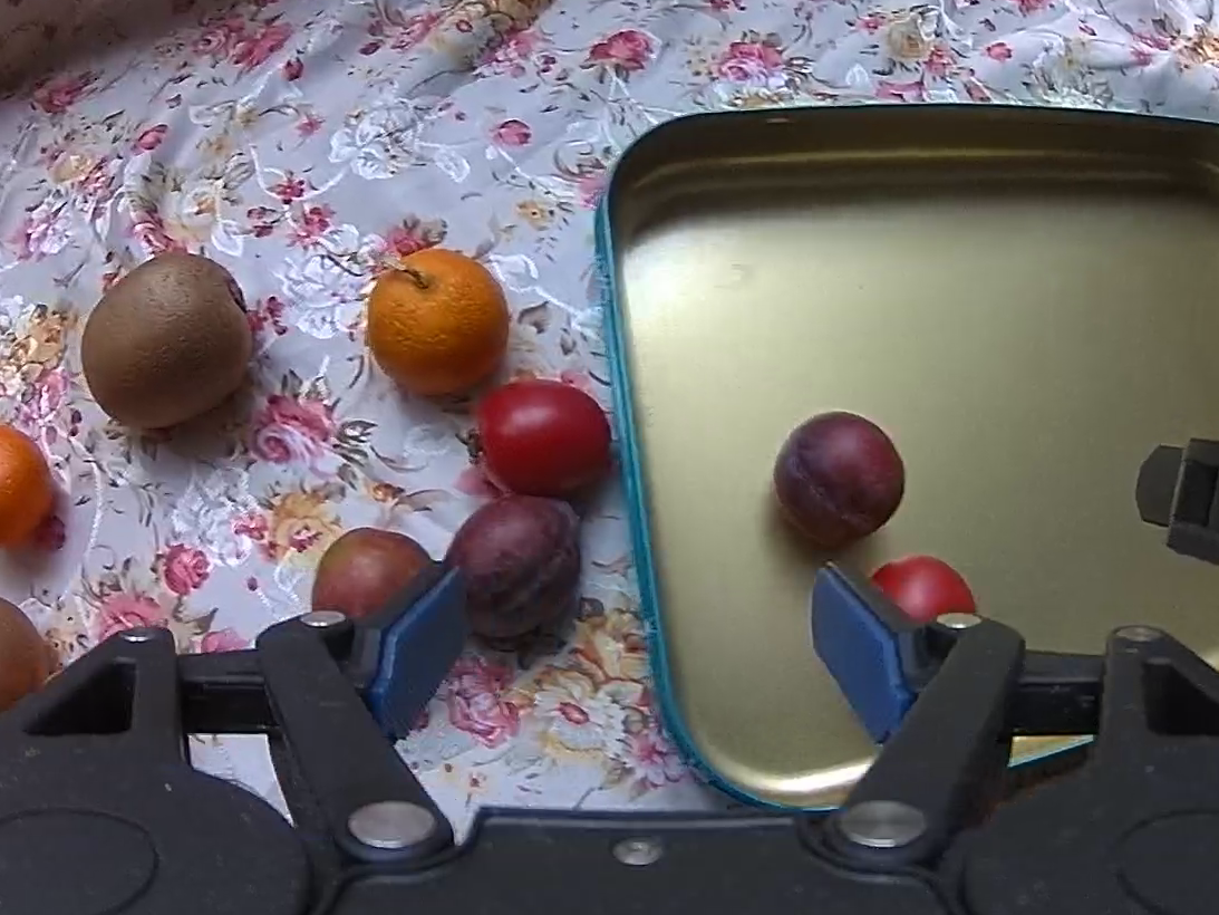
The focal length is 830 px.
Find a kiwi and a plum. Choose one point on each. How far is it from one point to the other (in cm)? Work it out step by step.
Kiwi: pixel (165, 345), depth ≈ 21.2 cm
Plum: pixel (841, 475), depth ≈ 21.8 cm
Difference across the image ≈ 19.4 cm
Depth difference = 21.8 − 21.2 = 0.6 cm
Total distance = √(difference across the image² + depth difference²) = √(19.4² + 0.6²) = 19.4 cm
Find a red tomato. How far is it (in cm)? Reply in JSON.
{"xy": [543, 435], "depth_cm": 22.2}
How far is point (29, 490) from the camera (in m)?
0.208
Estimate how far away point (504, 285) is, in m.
0.268
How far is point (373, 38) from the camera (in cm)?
31.6
